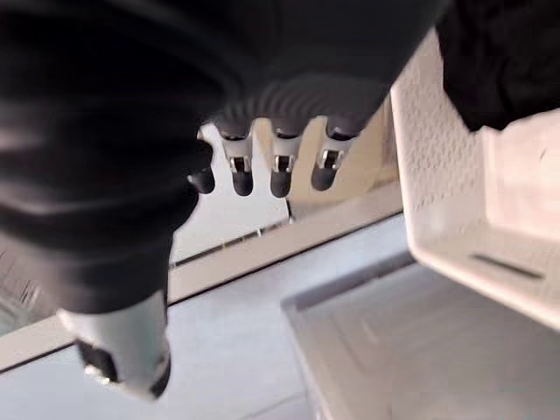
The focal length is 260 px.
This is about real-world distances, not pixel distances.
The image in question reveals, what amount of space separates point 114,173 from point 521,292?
1.362ft

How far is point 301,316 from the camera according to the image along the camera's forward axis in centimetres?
57.4

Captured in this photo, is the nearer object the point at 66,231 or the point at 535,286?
the point at 66,231

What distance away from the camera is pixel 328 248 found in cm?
55.0

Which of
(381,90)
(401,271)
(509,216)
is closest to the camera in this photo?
(381,90)

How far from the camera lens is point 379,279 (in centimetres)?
58.4

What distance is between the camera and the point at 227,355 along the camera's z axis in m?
0.644

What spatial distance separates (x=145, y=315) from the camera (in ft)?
0.243

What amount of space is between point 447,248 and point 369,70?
1.407 ft

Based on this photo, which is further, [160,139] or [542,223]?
[542,223]

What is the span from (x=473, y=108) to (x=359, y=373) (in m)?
0.438

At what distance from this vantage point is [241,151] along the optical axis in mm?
171

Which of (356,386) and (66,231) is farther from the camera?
(356,386)

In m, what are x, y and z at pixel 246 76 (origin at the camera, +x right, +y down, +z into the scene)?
(-0.006, -0.036, 0.065)

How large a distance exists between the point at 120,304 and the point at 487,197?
50.4 centimetres

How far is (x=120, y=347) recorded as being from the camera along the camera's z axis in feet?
0.243

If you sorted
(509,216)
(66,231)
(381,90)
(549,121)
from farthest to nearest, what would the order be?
(509,216) > (549,121) > (381,90) > (66,231)

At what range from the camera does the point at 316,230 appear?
1.936 feet

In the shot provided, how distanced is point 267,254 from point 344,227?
0.177m

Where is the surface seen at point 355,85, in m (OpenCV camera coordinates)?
(0.026, -0.042, 0.081)

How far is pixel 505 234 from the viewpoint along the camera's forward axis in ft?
1.267

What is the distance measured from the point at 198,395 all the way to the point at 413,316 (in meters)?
0.584

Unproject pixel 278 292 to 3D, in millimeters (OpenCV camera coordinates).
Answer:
(14, 156, 573)
